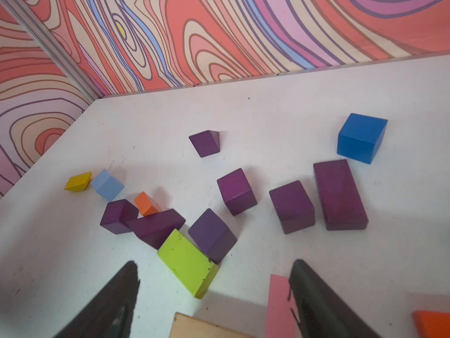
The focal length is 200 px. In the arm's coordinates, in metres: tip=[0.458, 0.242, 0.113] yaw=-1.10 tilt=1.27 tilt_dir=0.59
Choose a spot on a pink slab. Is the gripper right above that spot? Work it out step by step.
Pink slab: at (277, 305)
Going straight down, the gripper lands at: (259, 315)
Offset right in the picture ≈ 0.018 m
Offset up in the picture ≈ 0.001 m
Picture right, in the arm's axes = (cos(yaw), sin(yaw)) = (cos(-1.10), sin(-1.10)) = (0.454, -0.891)
Picture up, in the arm's axes = (-sin(yaw), cos(yaw)) = (0.891, 0.454)
Move = offset right · picture right + offset up · picture up = 0.018 · (0.454, -0.891) + 0.001 · (0.891, 0.454) = (0.009, -0.016) m
Goal = tip + move = (0.458, 0.242) + (0.009, -0.016) = (0.467, 0.226) m
Distance to move = √(0.009² + (-0.016)²) = 0.018 m
Lined up (within 0.02 m)? 0.018 < 0.02, so yes
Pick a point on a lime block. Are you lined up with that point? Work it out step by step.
Lime block: at (186, 263)
Going straight down, the gripper lands at: (259, 315)
Offset right in the picture ≈ -0.062 m
Offset up in the picture ≈ 0.039 m
Picture right, in the arm's axes = (cos(yaw), sin(yaw)) = (cos(-1.10), sin(-1.10)) = (0.454, -0.891)
Picture up, in the arm's axes = (-sin(yaw), cos(yaw)) = (0.891, 0.454)
Move = offset right · picture right + offset up · picture up = -0.062 · (0.454, -0.891) + 0.039 · (0.891, 0.454) = (0.007, 0.073) m
Goal = tip + move = (0.458, 0.242) + (0.007, 0.073) = (0.465, 0.315) m
Distance to move = √(0.007² + 0.073²) = 0.073 m
Lined up (within 0.02 m)? 0.073 ≥ 0.02, so no
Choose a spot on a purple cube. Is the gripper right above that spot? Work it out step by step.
Purple cube: at (211, 232)
Going straight down, the gripper lands at: (259, 315)
Offset right in the picture ≈ -0.029 m
Offset up in the picture ≈ 0.055 m
Picture right, in the arm's axes = (cos(yaw), sin(yaw)) = (cos(-1.10), sin(-1.10)) = (0.454, -0.891)
Picture up, in the arm's axes = (-sin(yaw), cos(yaw)) = (0.891, 0.454)
Move = offset right · picture right + offset up · picture up = -0.029 · (0.454, -0.891) + 0.055 · (0.891, 0.454) = (0.036, 0.051) m
Goal = tip + move = (0.458, 0.242) + (0.036, 0.051) = (0.494, 0.293) m
Distance to move = √(0.036² + 0.051²) = 0.062 m
Lined up (within 0.02 m)? 0.062 ≥ 0.02, so no
